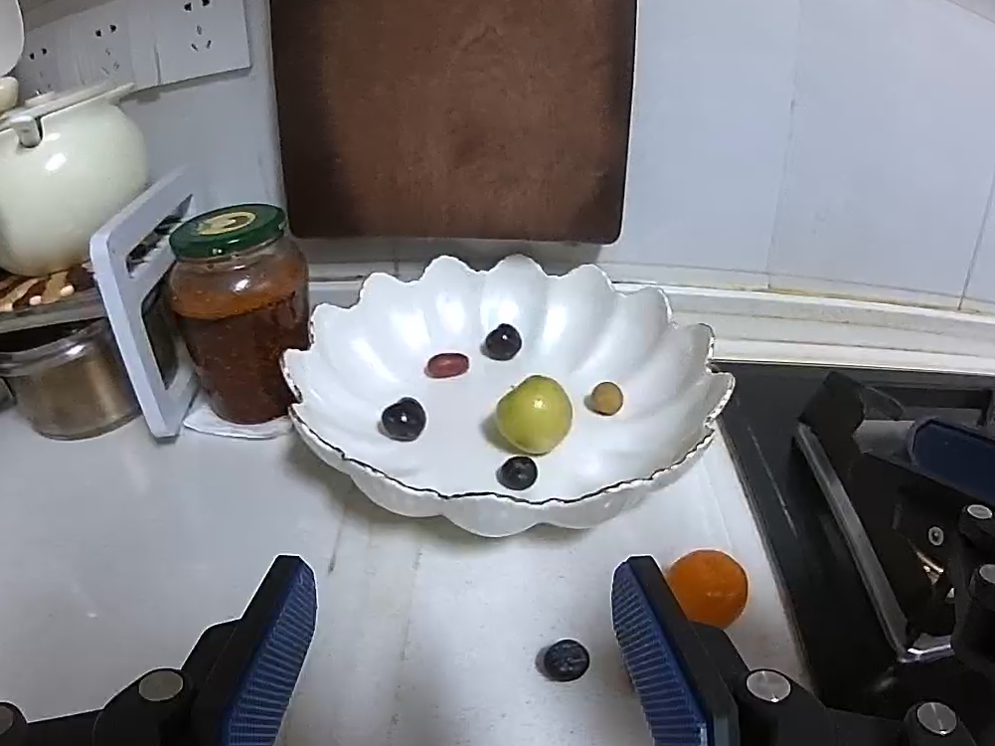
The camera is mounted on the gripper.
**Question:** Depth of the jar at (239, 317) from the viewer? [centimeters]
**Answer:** 38.0 cm

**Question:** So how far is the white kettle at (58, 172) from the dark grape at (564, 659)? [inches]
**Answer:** 17.3 in

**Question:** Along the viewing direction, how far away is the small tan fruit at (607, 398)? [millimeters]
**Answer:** 419 mm

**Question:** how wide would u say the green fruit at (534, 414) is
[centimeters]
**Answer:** 4.8 cm

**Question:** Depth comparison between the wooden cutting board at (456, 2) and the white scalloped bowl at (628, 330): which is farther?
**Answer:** the white scalloped bowl

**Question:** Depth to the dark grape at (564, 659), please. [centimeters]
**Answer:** 27.1 cm

